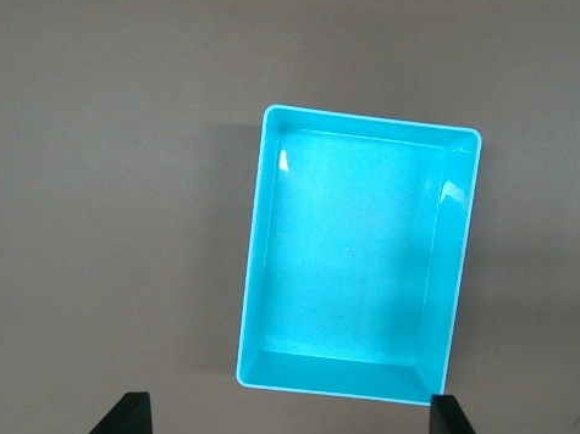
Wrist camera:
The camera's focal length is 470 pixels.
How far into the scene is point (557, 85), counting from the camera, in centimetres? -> 60.7 cm.
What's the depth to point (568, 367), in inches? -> 24.5 in.
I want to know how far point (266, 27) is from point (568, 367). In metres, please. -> 0.615 m.
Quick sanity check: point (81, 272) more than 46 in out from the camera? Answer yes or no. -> No.
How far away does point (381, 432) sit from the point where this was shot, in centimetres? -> 63.8 cm.
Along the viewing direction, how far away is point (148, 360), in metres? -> 0.647 m.
